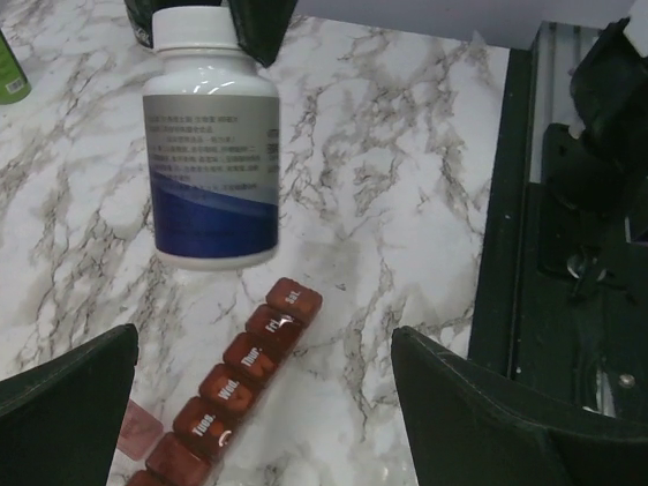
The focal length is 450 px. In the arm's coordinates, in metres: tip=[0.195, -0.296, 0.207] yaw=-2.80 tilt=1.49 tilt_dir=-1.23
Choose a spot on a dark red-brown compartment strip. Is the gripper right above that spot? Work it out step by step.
Dark red-brown compartment strip: at (223, 404)
Where the gripper would land: (286, 473)
Gap right in the picture ≈ -0.042 m
Gap up in the picture ≈ 0.039 m
Picture right, in the arm's axes = (cos(yaw), sin(yaw)) = (cos(-2.80), sin(-2.80)) = (-0.942, -0.335)
Picture up, in the arm's axes = (-sin(yaw), cos(yaw)) = (0.335, -0.942)
Move = gap right × picture right + gap up × picture up = -0.042 × (-0.942, -0.335) + 0.039 × (0.335, -0.942) = (0.053, -0.023) m
New position = tip + move = (0.195, -0.296) + (0.053, -0.023) = (0.248, -0.319) m
Length of the move = √(0.053² + (-0.023)²) = 0.058 m
Lined up (within 0.02 m)? 0.058 ≥ 0.02, so no
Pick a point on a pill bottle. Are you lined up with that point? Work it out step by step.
Pill bottle: at (212, 162)
Where the gripper would land: (286, 473)
Gap right in the picture ≈ -0.015 m
Gap up in the picture ≈ 0.049 m
Picture right, in the arm's axes = (cos(yaw), sin(yaw)) = (cos(-2.80), sin(-2.80)) = (-0.942, -0.335)
Picture up, in the arm's axes = (-sin(yaw), cos(yaw)) = (0.335, -0.942)
Move = gap right × picture right + gap up × picture up = -0.015 × (-0.942, -0.335) + 0.049 × (0.335, -0.942) = (0.031, -0.041) m
New position = tip + move = (0.195, -0.296) + (0.031, -0.041) = (0.226, -0.337) m
Length of the move = √(0.031² + (-0.041)²) = 0.051 m
Lined up (within 0.02 m)? 0.051 ≥ 0.02, so no
